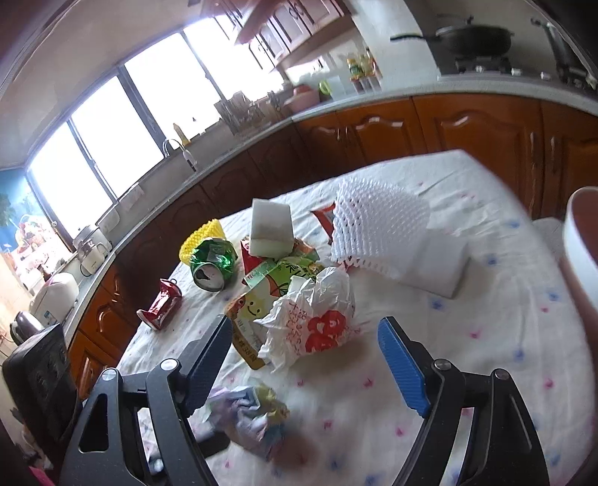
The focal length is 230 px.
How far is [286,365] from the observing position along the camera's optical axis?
0.15 m

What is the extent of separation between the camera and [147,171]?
56.56 inches

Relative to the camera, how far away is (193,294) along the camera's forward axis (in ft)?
1.19

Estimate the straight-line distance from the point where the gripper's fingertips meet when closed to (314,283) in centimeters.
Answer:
4.4

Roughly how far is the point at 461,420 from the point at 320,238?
0.883ft

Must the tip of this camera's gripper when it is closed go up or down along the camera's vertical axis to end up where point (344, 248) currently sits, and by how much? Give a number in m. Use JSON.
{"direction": "up", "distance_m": 0.043}

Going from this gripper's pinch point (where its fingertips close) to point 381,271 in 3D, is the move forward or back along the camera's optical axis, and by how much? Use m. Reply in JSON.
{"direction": "forward", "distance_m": 0.046}

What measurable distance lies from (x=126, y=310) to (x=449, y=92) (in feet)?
5.27

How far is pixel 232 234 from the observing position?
18.85 inches

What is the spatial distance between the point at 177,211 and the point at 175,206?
2.8cm

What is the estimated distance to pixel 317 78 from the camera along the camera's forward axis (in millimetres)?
1476

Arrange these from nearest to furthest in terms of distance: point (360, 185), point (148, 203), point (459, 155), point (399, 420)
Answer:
point (399, 420), point (360, 185), point (459, 155), point (148, 203)

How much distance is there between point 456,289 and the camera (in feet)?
0.54

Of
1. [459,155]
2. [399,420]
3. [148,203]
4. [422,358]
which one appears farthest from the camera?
[148,203]

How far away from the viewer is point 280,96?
1560 mm

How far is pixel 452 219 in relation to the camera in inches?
8.65

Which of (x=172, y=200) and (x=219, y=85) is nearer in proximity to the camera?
(x=172, y=200)

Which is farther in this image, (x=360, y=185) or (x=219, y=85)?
(x=219, y=85)

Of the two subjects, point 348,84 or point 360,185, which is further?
point 348,84

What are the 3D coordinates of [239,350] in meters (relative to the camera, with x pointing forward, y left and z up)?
(0.204, 0.063, -0.091)

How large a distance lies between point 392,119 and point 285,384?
0.91 metres

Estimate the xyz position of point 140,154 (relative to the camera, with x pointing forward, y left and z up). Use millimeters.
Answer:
(1429, 1369, 859)

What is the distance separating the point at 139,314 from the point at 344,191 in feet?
1.24

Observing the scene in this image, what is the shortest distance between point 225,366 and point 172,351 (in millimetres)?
121

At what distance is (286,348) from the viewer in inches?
6.03

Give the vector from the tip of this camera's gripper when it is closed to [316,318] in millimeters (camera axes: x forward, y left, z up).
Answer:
(25, -7, -6)

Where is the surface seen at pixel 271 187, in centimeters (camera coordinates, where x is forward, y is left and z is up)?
(140.2, 20.6, 43.4)
